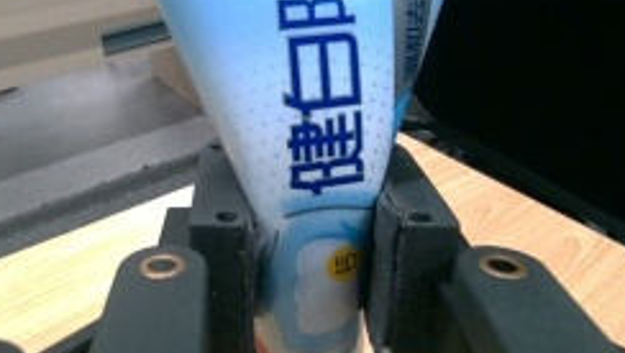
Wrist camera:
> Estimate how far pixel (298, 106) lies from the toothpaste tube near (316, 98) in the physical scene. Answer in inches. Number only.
0.1
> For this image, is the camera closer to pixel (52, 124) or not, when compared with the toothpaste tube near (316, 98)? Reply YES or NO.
NO
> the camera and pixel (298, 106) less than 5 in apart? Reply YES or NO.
YES
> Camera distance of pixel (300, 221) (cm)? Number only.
8.5
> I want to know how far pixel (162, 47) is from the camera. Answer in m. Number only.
1.551
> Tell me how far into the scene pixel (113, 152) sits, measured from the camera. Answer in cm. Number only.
165.9
